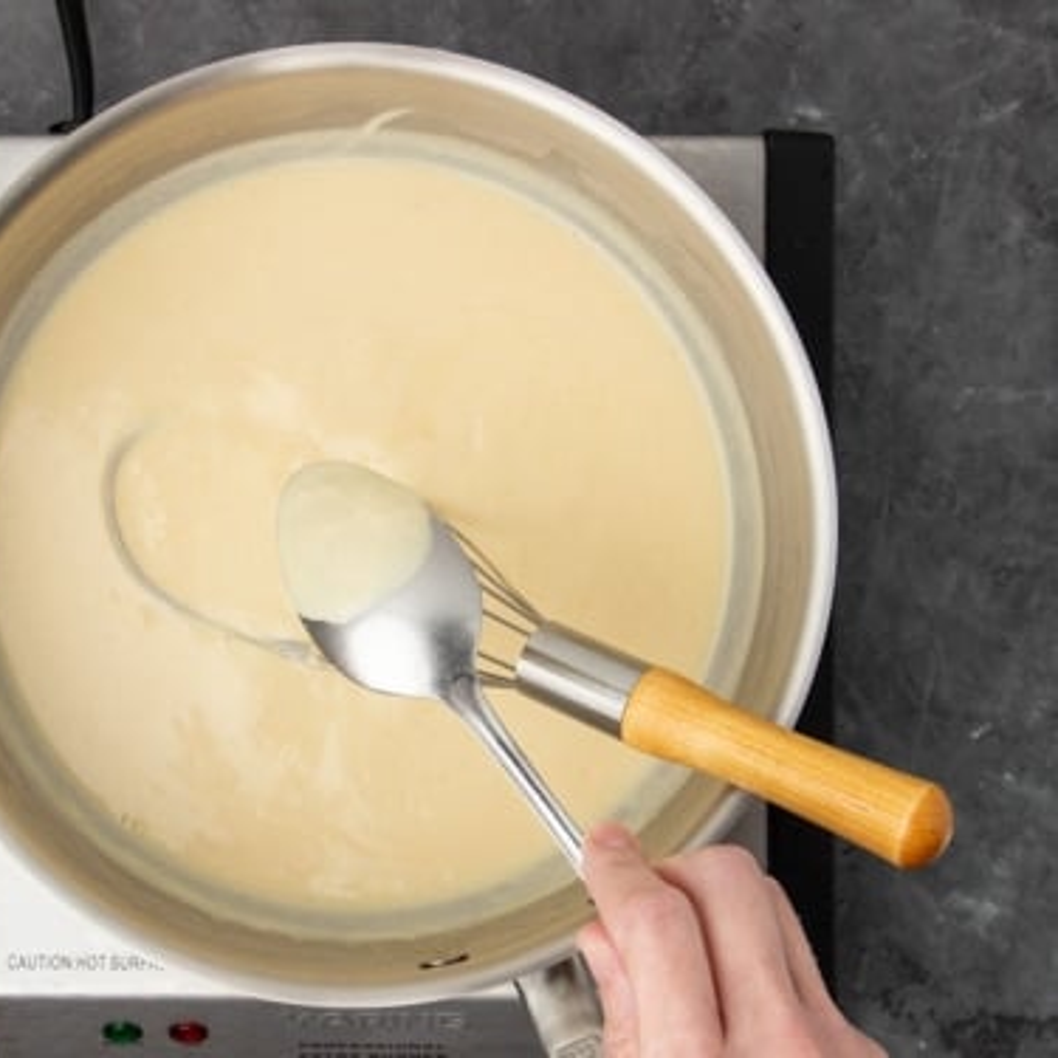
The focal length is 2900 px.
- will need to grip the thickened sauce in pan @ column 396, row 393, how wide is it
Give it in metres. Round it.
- 0.25 metres
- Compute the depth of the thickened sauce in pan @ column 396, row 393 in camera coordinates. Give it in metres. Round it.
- 0.92 metres
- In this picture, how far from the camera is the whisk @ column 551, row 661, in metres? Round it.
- 0.80 metres
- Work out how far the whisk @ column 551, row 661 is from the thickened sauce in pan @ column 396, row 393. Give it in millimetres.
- 146 millimetres
